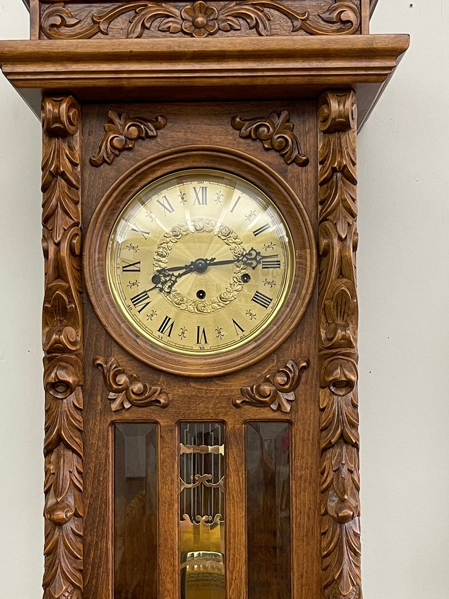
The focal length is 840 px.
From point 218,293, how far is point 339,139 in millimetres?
279

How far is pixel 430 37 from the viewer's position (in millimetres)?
1527

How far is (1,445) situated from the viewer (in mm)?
1456

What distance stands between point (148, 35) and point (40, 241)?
462 millimetres

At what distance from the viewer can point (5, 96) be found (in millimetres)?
1502

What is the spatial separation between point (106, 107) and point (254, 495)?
0.61m

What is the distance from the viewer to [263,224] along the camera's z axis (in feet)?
4.06

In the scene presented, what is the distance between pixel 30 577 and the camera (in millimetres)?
1436

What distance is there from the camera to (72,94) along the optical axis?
1204 millimetres

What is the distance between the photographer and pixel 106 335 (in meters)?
1.22

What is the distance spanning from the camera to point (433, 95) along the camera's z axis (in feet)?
5.00

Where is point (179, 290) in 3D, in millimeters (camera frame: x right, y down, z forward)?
(-67, -13, 1231)

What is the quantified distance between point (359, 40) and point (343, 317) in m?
0.38

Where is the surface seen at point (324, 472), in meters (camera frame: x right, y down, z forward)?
(0.14, 0.25, 1.18)

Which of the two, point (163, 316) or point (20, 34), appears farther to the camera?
point (20, 34)

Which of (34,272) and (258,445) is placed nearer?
(258,445)

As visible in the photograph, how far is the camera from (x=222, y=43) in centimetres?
117

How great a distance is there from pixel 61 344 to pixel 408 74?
31.6 inches

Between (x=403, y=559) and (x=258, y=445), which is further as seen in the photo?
(x=403, y=559)

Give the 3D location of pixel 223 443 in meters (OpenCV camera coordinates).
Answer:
(0.00, 0.21, 1.20)

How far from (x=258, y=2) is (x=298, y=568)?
2.65 feet
